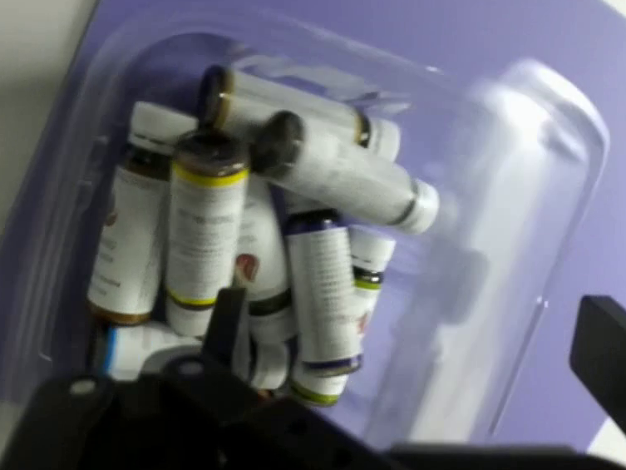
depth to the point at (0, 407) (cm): 24.6
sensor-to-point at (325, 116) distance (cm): 20.6
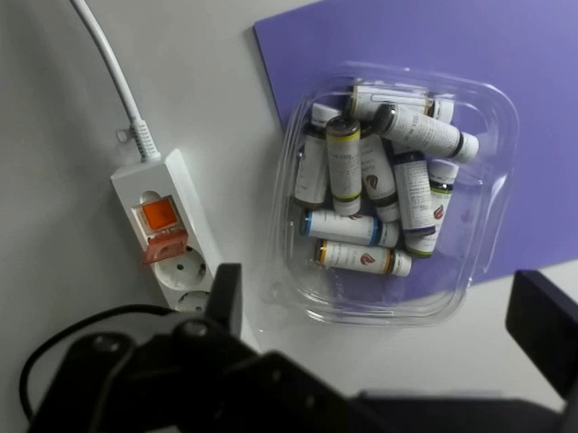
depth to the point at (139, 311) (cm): 44.1
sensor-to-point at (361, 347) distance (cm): 46.3
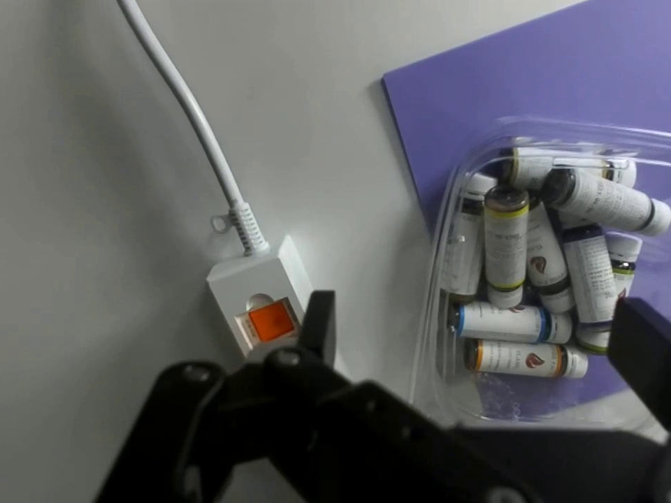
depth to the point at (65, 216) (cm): 32.6
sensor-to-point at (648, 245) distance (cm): 31.0
